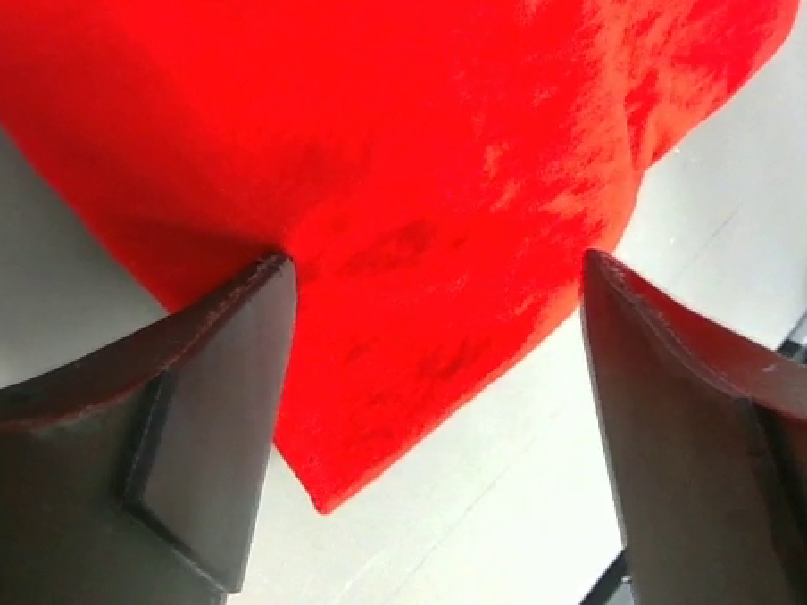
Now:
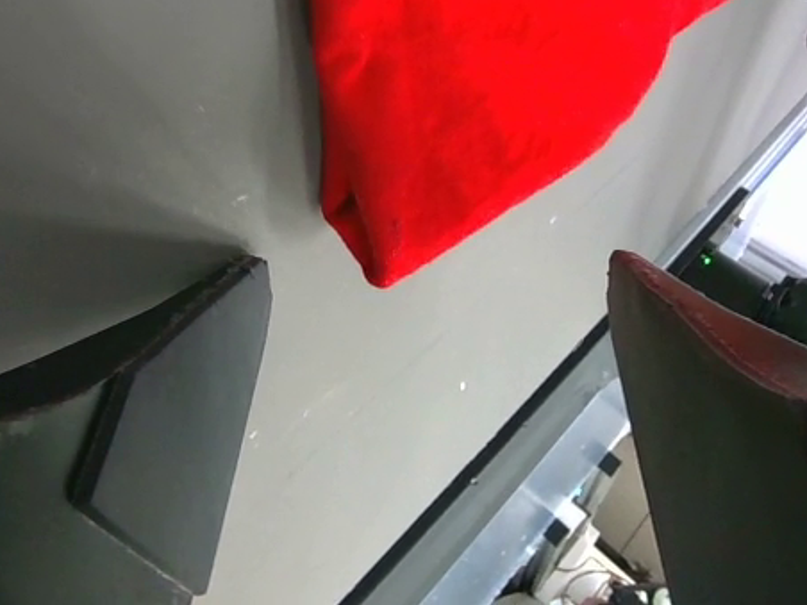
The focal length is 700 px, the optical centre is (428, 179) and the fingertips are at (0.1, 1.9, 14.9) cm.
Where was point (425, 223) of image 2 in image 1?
[353, 446]
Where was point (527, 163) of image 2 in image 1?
[464, 365]
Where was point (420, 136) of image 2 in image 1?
[322, 382]
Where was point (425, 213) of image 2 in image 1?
[350, 437]
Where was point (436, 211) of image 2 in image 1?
[361, 433]
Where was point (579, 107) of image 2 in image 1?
[516, 292]
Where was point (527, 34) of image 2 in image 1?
[424, 253]
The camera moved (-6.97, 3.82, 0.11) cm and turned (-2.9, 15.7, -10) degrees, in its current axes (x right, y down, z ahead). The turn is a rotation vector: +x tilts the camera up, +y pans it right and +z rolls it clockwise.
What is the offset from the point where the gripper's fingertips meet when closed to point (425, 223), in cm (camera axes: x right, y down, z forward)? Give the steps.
Same point in image 1: (353, 446)
Lens distortion: small
Without the rotation = (353, 446) rotated by (2.9, -15.7, 10) degrees = (105, 390)
Disparity in x = 105 - 425 = -320 px
Pixels from centre = 105 - 428 = -323 px
Depth = (focal length * move right - pixels from centre * move ahead) / disparity = (700 * (-6.97) - (-323) * 0.11) / (-320) = (-4879 - (-35.53)) / (-320) = -4843.47 / (-320) = 15.1 cm
Right of the camera = (x - centre x) * depth / focal length = (425 - 428) * 15.1 / 700 = -0.1 cm
Down from the camera = (y - centre y) * depth / focal length = (223 - 179) * 15.1 / 700 = 0.9 cm
From the fingertips = (right, down, depth) - fingertips = (-0.1, 0.9, 15.1) - (0.1, 1.9, 14.9) = (-0.2, -1.0, 0.2) cm
Is that point where the fingertips would close? maybe
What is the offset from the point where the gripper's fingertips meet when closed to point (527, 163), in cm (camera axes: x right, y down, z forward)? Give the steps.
Same point in image 1: (464, 365)
Lens distortion: small
Without the rotation = (464, 365) rotated by (2.9, -15.7, 10) degrees = (240, 319)
Disparity in x = 240 - 527 = -287 px
Pixels from centre = 240 - 428 = -188 px
Depth = (focal length * move right - pixels from centre * move ahead) / disparity = (700 * (-6.97) - (-188) * 0.11) / (-287) = (-4879 - (-20.68)) / (-287) = -4858.32 / (-287) = 16.9 cm
Right of the camera = (x - centre x) * depth / focal length = (527 - 428) * 16.9 / 700 = 2.4 cm
Down from the camera = (y - centre y) * depth / focal length = (163 - 179) * 16.9 / 700 = -0.4 cm
From the fingertips = (right, down, depth) - fingertips = (2.4, -0.4, 16.9) - (0.1, 1.9, 14.9) = (2.3, -2.3, 2.0) cm
Is that point where the fingertips would close? no
